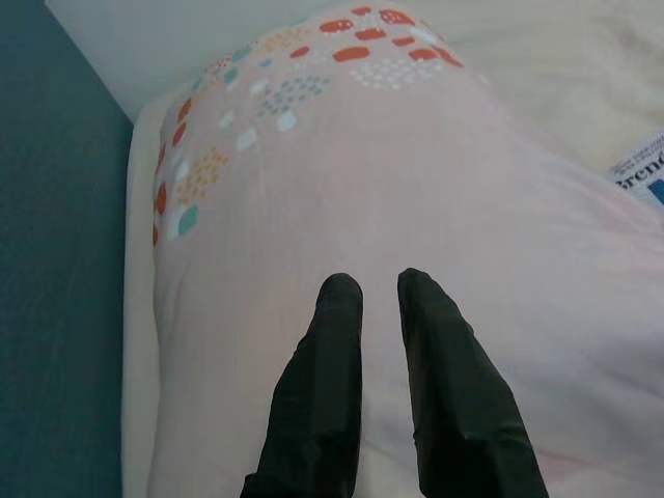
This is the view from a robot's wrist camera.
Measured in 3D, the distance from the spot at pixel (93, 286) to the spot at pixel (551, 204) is 17 inches.
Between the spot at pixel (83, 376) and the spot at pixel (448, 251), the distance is 14 inches.
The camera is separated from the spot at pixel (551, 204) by 8 inches.
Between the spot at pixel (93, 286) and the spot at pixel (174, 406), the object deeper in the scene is the spot at pixel (93, 286).
